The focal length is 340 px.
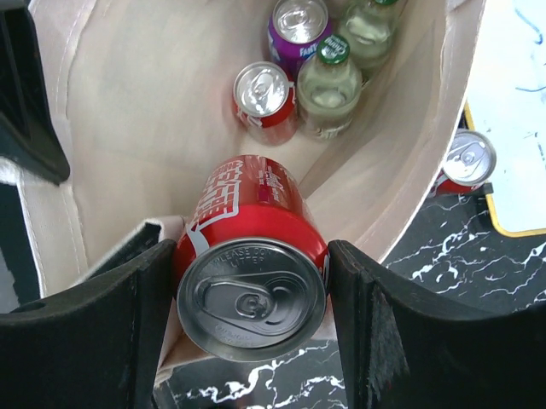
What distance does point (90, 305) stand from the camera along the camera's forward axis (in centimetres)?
7.4

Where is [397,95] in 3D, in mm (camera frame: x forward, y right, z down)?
(275, 102, -92)

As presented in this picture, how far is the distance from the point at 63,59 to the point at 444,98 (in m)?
0.197

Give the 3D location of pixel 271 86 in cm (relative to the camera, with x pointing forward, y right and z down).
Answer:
(32.5, -0.2, -11.8)

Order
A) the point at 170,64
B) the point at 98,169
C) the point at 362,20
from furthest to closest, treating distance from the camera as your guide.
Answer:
the point at 362,20
the point at 170,64
the point at 98,169

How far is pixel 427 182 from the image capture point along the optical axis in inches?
6.16

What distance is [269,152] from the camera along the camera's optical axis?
17.06 inches

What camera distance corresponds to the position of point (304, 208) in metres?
0.147

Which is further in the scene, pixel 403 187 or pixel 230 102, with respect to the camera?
pixel 230 102

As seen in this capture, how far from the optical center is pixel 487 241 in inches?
16.83

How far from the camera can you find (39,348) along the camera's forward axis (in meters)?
0.053

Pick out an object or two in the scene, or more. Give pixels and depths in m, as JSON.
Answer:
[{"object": "white framed board", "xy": [512, 102], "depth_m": 0.381}, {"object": "red cola can", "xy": [256, 213], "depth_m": 0.124}, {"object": "purple can", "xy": [299, 21], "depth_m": 0.326}]

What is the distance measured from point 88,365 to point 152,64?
0.229 metres

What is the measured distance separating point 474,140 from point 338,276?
10.71 inches

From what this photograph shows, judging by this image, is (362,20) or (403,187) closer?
(403,187)

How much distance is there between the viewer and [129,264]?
0.108 meters

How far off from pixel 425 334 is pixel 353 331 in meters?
0.048

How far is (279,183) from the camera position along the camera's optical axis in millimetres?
155
